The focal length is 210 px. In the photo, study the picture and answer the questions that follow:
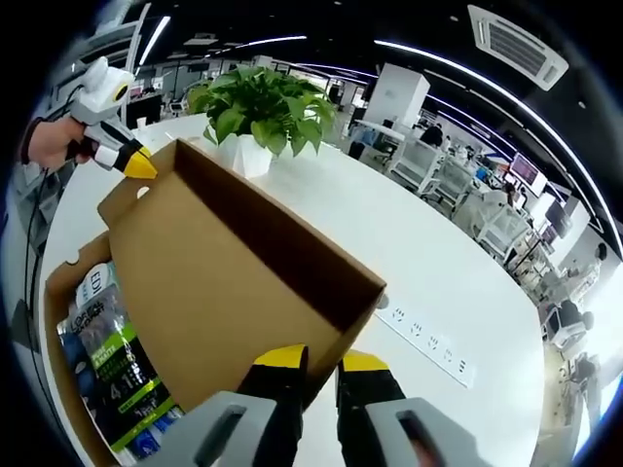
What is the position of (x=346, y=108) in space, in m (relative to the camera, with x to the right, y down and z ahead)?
(0.719, -3.945, 4.671)

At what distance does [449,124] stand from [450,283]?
667.3cm

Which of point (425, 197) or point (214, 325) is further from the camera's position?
point (425, 197)

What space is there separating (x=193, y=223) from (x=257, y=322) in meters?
0.117

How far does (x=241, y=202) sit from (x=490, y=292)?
0.658 m

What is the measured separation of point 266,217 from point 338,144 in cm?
446.8

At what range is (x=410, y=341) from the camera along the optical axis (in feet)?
0.929

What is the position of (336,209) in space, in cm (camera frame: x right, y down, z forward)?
(4.0, -10.0, 49.3)

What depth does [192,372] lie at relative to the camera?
0.323 ft

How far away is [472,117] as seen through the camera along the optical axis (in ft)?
12.249

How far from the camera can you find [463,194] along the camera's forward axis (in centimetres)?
221.1

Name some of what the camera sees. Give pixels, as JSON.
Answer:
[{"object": "shoe box", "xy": [68, 282]}, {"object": "soft packet", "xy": [102, 350]}]

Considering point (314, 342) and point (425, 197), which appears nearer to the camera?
point (314, 342)

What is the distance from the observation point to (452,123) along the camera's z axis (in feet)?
14.270

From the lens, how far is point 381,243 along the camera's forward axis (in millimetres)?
443

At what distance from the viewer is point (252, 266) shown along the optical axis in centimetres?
15.0

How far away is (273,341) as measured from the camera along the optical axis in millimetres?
120

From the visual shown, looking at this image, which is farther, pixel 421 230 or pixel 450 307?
pixel 421 230
